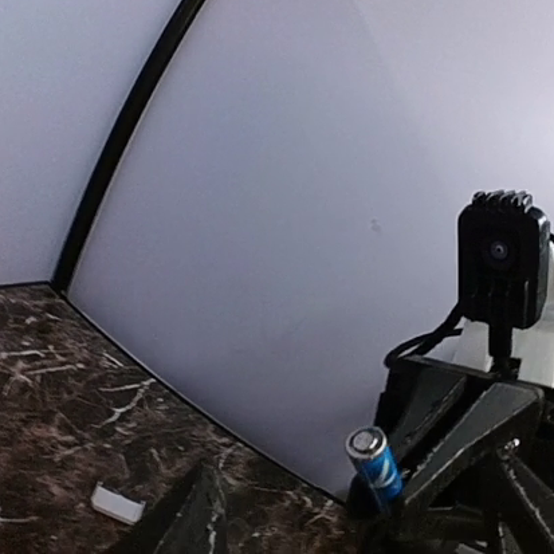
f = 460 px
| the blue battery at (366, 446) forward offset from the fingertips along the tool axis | 1.4 cm |
